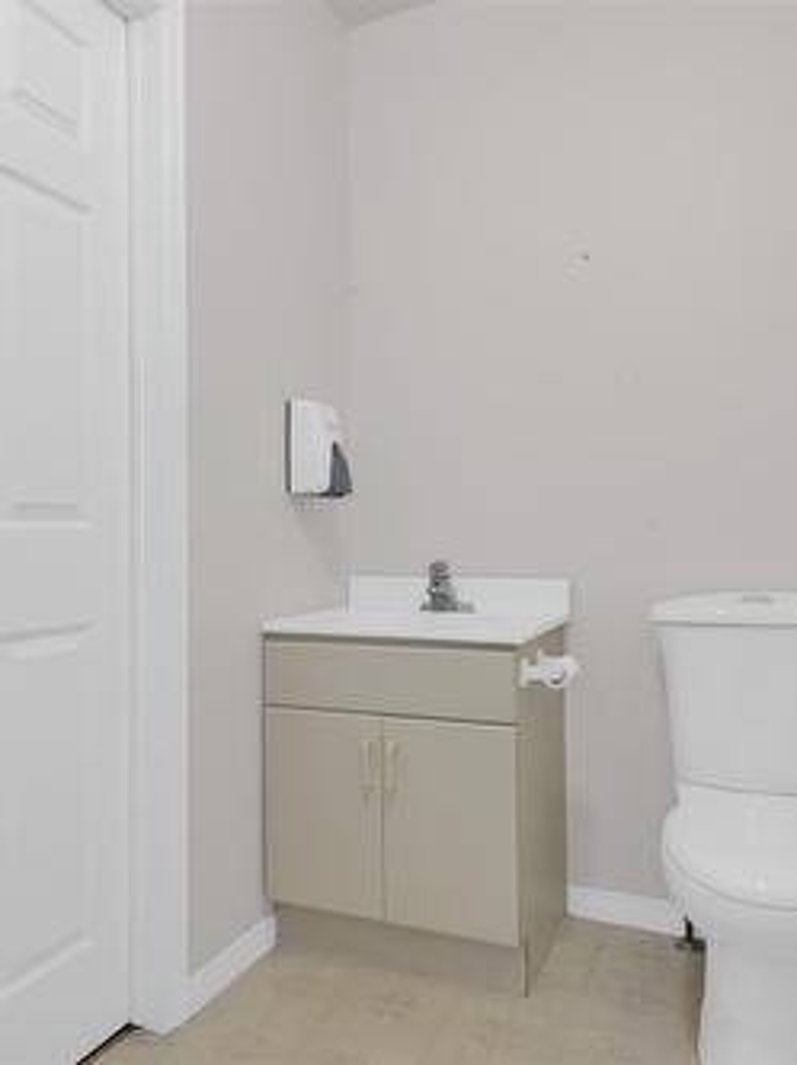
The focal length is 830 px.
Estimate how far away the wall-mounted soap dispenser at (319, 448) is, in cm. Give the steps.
Edge pixels: (319, 400), (319, 498)
Physical size: about 25.1 cm
Size in the image = 498 - 400 = 98 px
Depth = focal length * physical size / size in the image = 830 * 25.1 / 98 = 212.6 cm
